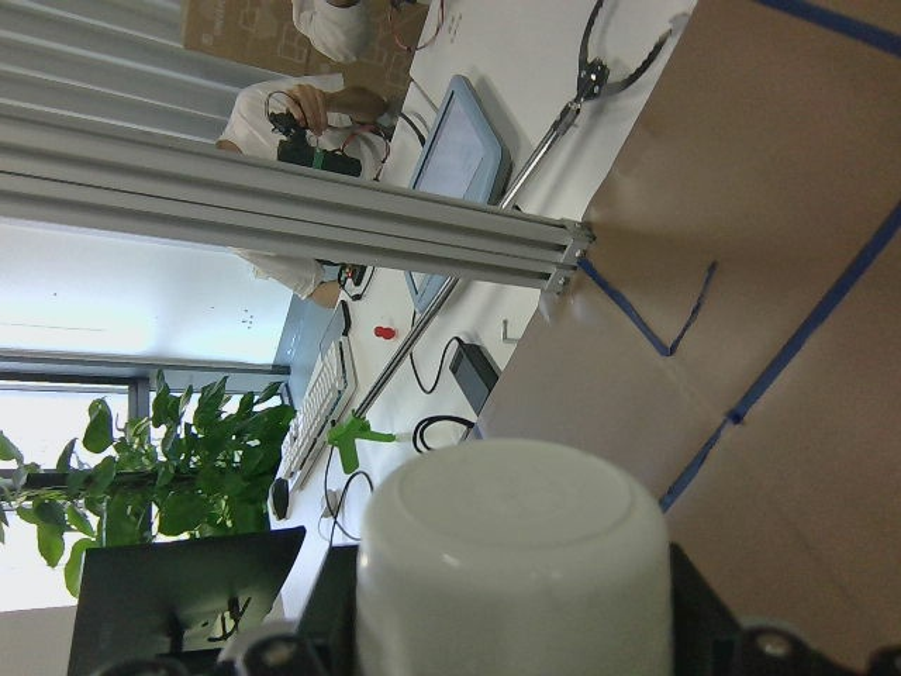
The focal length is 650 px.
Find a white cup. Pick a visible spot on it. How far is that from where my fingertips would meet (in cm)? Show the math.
Where the fingertips would meet: at (501, 573), depth: about 16.0 cm
White cup: at (514, 555), depth: about 10.4 cm
Ahead = object depth - fingertip depth = 10.4 - 16.0 = -5.6 cm
Right of the fingertips: about -0.2 cm
Down from the fingertips: about -2.3 cm
Total distance = sqrt(ahead^2 + right^2 + down^2) = sqrt((-5.6)^2 + (-0.2)^2 + (-2.3)^2) = 6.1 cm
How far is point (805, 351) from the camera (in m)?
0.418
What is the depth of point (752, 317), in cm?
45.5
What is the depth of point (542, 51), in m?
0.822
